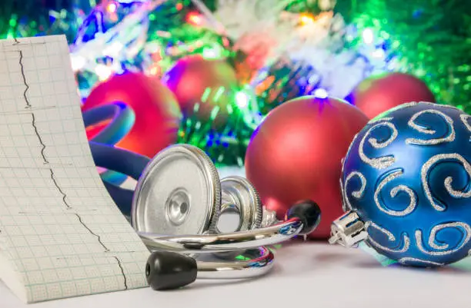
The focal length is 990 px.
### Out of the stethoscope ear tube seen at [222, 243] and the matte red bauble seen at [302, 156], which is closer in?
(1) the matte red bauble (2) the stethoscope ear tube
2

### Tell me the distance between the camera and the stethoscope.
(1) 489 mm (2) 234 mm
1

### Under 1000 mm from the camera, the ornament metal cap?
(1) Yes (2) No
1

### The blue stethoscope tube seen at [114, 153] closer than point [48, 186]?
(1) No (2) Yes
1

### Distance of point [235, 240] from camera < 220 mm?
(1) No (2) Yes
1

